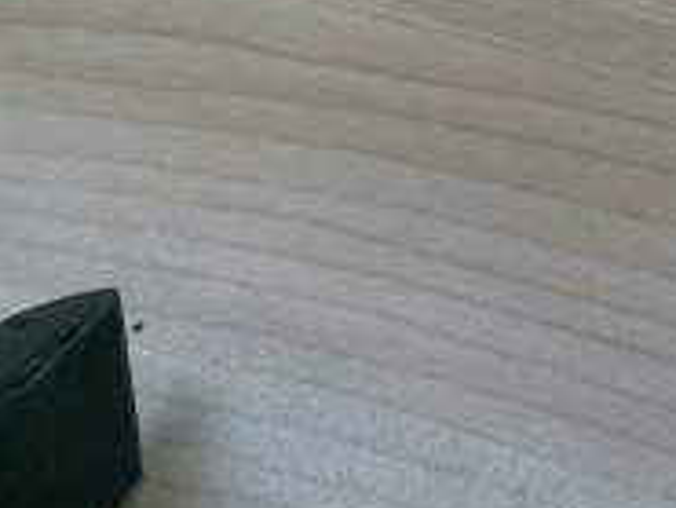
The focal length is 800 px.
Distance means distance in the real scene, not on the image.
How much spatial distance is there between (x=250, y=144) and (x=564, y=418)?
60 millimetres

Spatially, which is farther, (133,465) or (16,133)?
(16,133)

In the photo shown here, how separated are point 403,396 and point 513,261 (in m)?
0.024

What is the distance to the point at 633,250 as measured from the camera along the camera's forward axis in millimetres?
103

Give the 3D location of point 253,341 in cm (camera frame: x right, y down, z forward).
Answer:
(-1.0, 1.1, 10.5)

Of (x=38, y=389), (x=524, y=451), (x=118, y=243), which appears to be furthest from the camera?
(x=118, y=243)

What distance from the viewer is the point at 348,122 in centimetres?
11.9

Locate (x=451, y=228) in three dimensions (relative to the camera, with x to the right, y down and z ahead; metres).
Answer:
(0.016, -0.004, 0.109)

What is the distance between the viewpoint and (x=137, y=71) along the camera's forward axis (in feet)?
0.422

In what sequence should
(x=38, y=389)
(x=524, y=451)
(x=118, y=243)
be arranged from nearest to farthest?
(x=38, y=389) < (x=524, y=451) < (x=118, y=243)

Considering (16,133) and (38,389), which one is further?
(16,133)

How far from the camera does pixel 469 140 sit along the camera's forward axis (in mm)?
115

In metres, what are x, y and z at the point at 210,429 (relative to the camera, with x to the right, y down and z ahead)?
(-0.015, 0.022, 0.100)

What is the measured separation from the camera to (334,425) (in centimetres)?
9.8

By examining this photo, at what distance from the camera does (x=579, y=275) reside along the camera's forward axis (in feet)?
0.337

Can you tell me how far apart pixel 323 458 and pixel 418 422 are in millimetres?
12

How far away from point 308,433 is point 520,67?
0.209 ft

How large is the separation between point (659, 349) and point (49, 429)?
0.070 m

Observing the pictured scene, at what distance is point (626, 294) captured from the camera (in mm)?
101

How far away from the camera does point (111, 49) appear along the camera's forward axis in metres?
0.132

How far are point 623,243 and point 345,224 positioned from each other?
38 millimetres

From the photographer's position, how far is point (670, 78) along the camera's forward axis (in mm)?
116

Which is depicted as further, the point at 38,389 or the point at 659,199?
the point at 659,199
